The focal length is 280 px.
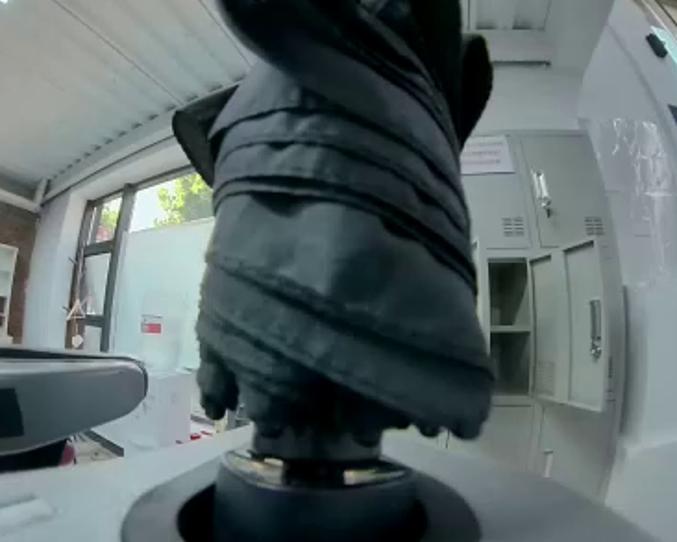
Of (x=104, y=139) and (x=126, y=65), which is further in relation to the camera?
(x=104, y=139)

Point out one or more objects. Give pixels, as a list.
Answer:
- umbrella (343, 226)

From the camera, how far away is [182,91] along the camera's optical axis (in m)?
1.845

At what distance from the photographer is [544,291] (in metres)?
0.742

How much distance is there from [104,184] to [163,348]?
2.387 m

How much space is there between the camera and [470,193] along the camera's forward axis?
2.948 ft

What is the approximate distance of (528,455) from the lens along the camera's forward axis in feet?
2.284

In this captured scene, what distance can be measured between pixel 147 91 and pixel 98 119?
26.62 inches

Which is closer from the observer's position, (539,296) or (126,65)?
(539,296)

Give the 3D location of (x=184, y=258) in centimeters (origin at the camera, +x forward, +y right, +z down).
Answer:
(215.8, -129.9, -12.2)

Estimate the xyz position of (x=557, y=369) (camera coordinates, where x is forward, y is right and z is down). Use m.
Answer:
(0.645, 0.610, 0.260)

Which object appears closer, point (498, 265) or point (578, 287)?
point (578, 287)

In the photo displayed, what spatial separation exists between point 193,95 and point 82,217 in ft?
7.411

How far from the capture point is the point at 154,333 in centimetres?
134.2

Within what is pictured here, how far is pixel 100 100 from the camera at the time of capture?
170.7 centimetres

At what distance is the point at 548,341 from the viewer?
2.294 ft

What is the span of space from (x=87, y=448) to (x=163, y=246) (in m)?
1.907

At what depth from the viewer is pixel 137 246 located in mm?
2375
